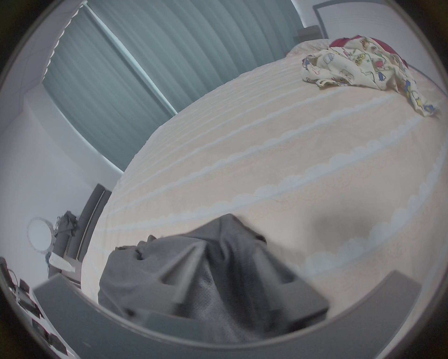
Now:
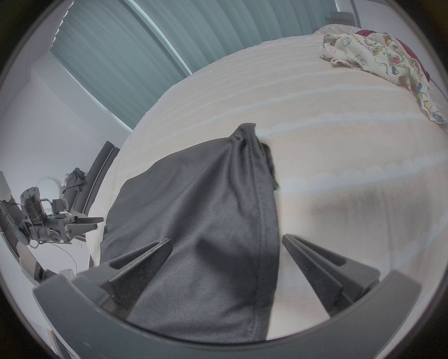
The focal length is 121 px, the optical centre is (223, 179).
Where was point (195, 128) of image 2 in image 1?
[185, 183]
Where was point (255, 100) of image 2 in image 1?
[249, 144]
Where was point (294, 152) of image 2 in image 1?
[315, 218]
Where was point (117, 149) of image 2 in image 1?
[109, 193]
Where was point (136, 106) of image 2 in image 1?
[125, 147]
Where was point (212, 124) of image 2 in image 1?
[204, 179]
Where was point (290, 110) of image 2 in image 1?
[294, 155]
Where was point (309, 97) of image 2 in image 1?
[311, 133]
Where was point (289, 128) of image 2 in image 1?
[301, 182]
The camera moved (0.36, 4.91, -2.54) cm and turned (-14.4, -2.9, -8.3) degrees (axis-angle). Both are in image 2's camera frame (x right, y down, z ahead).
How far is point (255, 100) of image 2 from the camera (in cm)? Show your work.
Match in image 1: (249, 144)
Lens distortion: too large to triangulate
Estimated depth ≈ 18.7 cm
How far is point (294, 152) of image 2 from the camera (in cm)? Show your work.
Match in image 1: (315, 218)
Lens distortion: too large to triangulate
Estimated depth ≈ 11.1 cm
